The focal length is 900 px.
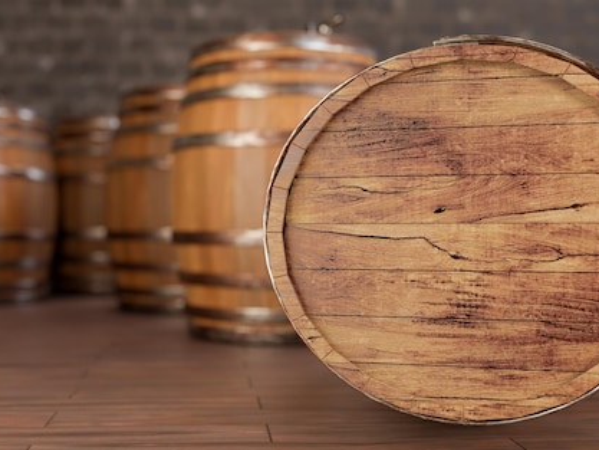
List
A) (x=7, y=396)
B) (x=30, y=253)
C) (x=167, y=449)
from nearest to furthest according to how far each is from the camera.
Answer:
1. (x=167, y=449)
2. (x=7, y=396)
3. (x=30, y=253)

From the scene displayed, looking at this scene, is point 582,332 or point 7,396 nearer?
point 582,332

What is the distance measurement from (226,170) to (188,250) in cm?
28

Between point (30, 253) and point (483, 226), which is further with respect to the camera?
point (30, 253)

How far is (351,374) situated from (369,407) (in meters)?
0.25

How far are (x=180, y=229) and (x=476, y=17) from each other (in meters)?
3.83

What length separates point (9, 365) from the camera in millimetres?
2258

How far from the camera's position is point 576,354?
1.49 m

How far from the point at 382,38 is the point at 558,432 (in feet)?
15.0

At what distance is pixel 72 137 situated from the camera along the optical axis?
4382 millimetres

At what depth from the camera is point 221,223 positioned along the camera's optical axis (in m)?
2.63

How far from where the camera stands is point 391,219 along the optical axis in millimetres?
1552

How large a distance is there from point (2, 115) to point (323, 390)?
8.16 feet

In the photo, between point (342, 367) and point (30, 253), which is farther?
point (30, 253)

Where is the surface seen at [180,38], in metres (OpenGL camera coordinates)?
(-0.75, 1.18, -5.61)

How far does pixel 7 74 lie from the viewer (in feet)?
17.8

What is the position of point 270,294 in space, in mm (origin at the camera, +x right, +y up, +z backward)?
(-84, -201, -2614)

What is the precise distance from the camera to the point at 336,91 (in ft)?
5.14

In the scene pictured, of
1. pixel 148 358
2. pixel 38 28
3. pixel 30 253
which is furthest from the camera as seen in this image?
pixel 38 28

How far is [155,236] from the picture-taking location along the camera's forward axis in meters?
3.45

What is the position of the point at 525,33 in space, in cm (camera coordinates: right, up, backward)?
(148, 126, -597)

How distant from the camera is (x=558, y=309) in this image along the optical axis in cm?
150

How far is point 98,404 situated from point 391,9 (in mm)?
4583
